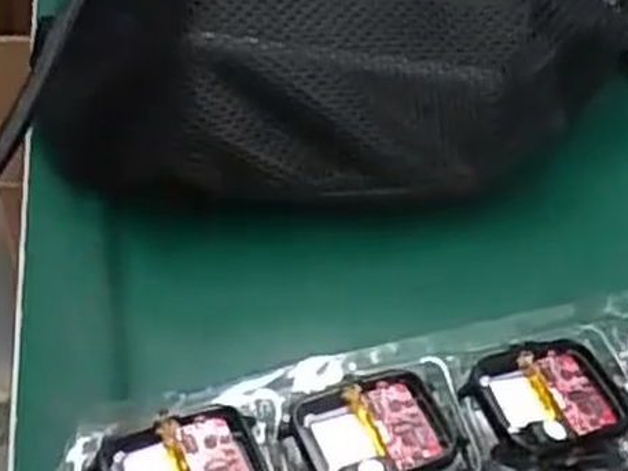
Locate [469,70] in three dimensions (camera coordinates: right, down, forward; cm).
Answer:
(6.0, -6.4, 38.3)

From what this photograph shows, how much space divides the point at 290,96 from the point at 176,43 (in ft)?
0.16

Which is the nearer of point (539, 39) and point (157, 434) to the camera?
point (157, 434)

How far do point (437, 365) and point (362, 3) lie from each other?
0.14 metres

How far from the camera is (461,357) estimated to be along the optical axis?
0.33 meters

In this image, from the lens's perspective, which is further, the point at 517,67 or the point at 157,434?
the point at 517,67

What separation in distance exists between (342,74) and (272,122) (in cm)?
3.2

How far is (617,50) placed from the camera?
0.43 metres

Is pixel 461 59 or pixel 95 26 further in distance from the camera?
pixel 95 26

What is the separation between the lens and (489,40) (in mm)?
385

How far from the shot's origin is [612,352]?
328 millimetres

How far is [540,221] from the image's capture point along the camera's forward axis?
1.339 ft

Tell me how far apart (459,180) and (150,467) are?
17.2 cm

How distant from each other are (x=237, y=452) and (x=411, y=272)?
0.13 metres

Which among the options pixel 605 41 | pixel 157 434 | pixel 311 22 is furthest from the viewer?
pixel 605 41

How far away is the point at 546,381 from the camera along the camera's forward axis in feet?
1.02

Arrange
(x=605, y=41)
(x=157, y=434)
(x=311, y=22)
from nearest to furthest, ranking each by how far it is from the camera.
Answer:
(x=157, y=434) → (x=311, y=22) → (x=605, y=41)

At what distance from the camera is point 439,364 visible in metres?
0.32

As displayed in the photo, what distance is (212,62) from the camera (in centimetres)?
37.6

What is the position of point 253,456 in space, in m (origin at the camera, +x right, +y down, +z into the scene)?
(-0.017, 0.064, 0.297)

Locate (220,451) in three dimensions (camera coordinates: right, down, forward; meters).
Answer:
(-0.027, 0.062, 0.295)

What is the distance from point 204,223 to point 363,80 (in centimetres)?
8.4

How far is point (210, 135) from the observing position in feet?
1.28
